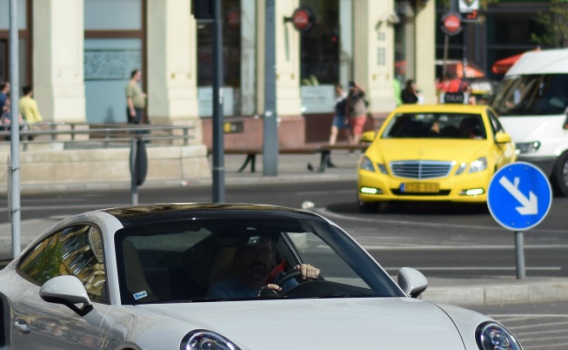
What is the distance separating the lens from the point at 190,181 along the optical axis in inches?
1425

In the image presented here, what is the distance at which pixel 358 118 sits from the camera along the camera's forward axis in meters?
44.5

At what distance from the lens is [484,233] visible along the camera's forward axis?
24308 millimetres

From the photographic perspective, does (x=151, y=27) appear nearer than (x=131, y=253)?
No

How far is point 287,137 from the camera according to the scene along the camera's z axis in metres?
47.3

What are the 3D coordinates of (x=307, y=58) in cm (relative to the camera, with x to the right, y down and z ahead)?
(60, -294, 4862)

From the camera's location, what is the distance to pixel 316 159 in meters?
44.8

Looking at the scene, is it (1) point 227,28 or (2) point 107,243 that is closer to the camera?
(2) point 107,243

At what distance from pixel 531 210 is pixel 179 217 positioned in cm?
845

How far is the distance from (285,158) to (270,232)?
37228 millimetres

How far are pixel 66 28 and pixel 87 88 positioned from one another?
1.75m

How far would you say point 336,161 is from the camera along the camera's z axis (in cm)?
4367

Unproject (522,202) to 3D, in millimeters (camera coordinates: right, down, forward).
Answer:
(2068, 237, 16566)

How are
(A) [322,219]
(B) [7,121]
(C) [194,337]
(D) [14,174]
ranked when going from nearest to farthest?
(C) [194,337], (A) [322,219], (D) [14,174], (B) [7,121]

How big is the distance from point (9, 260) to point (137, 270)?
1725 millimetres

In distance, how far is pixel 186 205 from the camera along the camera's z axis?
8.87 meters

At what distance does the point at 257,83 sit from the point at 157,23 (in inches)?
154

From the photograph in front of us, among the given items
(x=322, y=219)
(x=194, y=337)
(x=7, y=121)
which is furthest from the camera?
(x=7, y=121)

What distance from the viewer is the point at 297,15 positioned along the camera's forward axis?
151 feet

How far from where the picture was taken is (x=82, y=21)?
139ft

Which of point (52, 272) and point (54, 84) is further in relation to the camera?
point (54, 84)

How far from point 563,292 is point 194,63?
2911 cm

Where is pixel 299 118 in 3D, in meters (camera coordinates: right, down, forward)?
(0.39, -1.38, 47.37)
